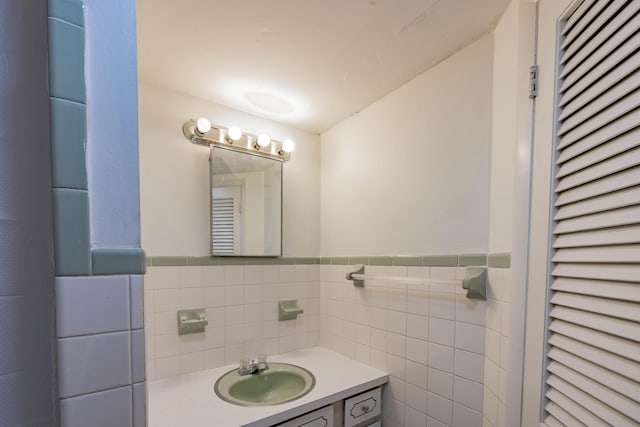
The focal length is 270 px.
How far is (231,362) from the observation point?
1471mm

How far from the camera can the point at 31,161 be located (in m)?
0.45

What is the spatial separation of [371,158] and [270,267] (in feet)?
2.85

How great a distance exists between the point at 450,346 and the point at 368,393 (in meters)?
0.49

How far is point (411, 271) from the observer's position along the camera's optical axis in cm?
126

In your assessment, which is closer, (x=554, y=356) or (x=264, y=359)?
(x=554, y=356)

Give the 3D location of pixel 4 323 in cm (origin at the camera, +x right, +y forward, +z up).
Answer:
(-51, 44, -18)

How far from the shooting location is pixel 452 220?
1.10 m

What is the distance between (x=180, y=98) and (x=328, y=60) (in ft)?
2.62

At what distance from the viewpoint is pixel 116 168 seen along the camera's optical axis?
1.61 ft

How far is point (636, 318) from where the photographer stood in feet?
1.63

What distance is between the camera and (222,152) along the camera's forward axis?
1.49m

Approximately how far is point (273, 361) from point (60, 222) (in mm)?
1378

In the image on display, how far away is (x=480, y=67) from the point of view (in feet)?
3.36

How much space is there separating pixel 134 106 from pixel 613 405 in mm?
1081

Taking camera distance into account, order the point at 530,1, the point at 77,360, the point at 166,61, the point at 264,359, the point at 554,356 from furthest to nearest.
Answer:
the point at 264,359 > the point at 166,61 > the point at 530,1 > the point at 554,356 > the point at 77,360

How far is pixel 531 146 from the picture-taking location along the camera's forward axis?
78 cm

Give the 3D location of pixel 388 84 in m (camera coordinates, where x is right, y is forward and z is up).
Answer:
(0.34, 1.33, 0.63)

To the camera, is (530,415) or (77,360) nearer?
(77,360)

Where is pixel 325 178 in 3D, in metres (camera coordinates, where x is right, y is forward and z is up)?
(0.04, 1.83, 0.24)

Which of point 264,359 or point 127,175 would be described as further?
point 264,359

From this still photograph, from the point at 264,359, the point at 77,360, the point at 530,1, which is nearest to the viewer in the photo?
the point at 77,360

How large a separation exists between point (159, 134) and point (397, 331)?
151cm
